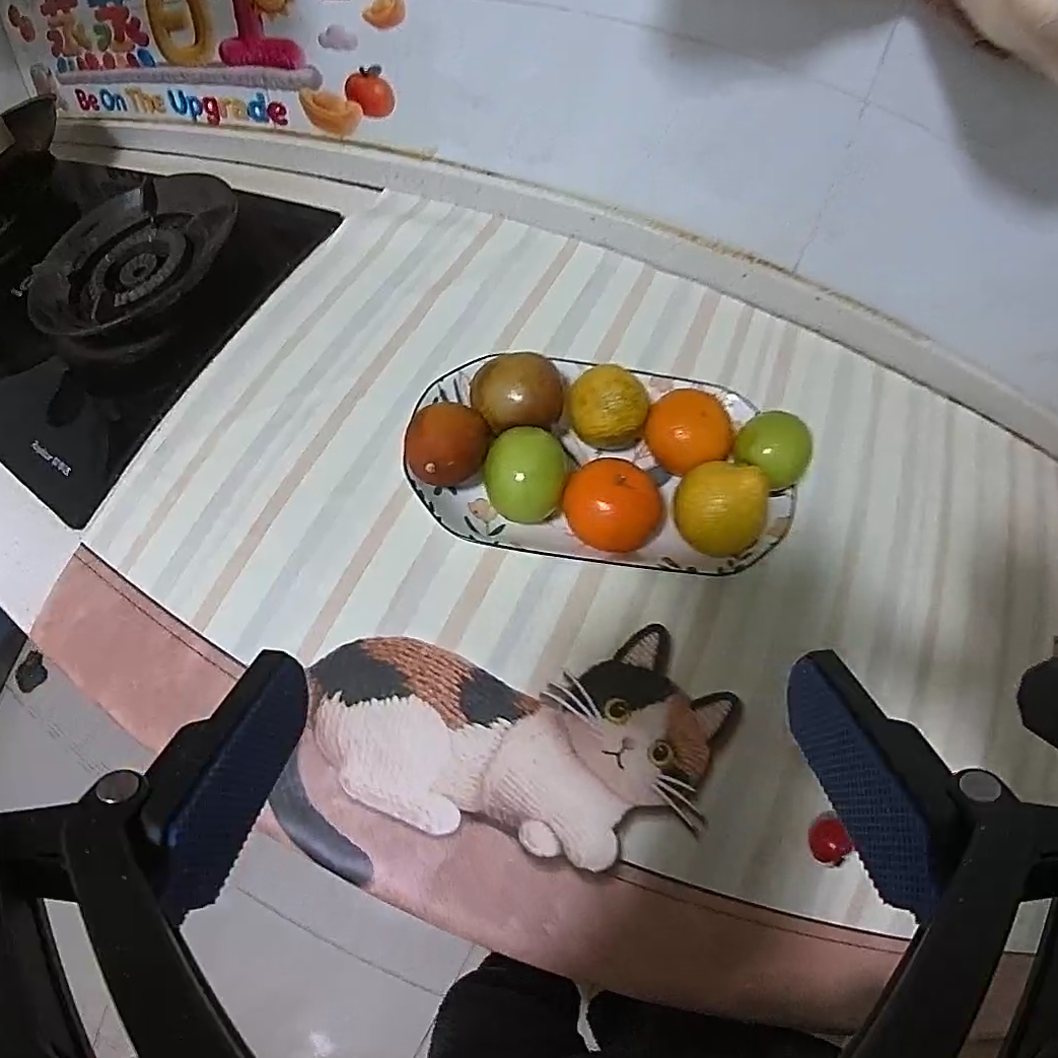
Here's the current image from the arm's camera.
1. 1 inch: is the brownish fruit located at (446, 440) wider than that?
yes
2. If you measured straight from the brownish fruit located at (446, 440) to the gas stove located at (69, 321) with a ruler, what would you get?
About 432 millimetres apart.
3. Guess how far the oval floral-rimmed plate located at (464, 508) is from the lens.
It's roughly 419 millimetres from the lens.
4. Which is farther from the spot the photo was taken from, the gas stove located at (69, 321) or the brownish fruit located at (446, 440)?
I think the gas stove.
